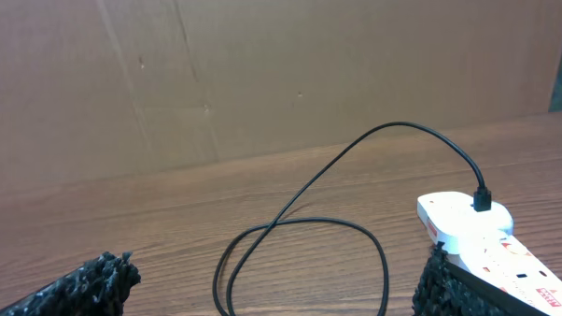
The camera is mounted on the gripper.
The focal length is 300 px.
What's the distance to the point at (x=81, y=69) from the camera position?
58.8 cm
What's the distance to the point at (x=371, y=159) from the camera position?
54.9 cm
What's the distance to the strip at (x=484, y=237) from the camera position?
27.8 cm
